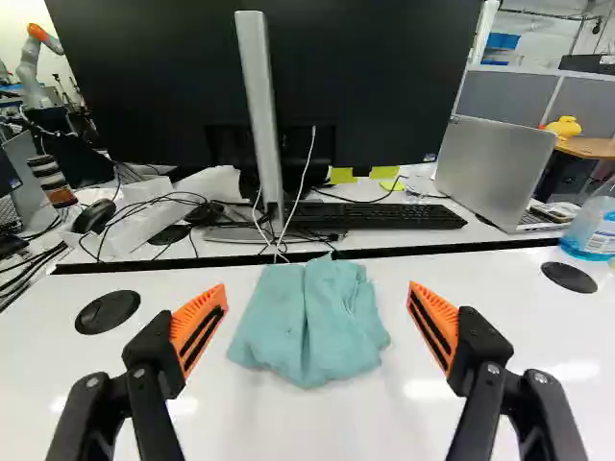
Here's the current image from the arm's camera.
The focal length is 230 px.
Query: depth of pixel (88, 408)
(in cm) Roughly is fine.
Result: 9
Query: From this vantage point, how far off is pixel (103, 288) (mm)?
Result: 399
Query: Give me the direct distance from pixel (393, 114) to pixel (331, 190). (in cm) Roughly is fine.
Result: 32
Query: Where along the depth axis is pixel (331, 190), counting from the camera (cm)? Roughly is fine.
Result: 77
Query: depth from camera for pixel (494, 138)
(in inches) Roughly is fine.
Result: 21
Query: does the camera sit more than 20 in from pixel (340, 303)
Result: Nope
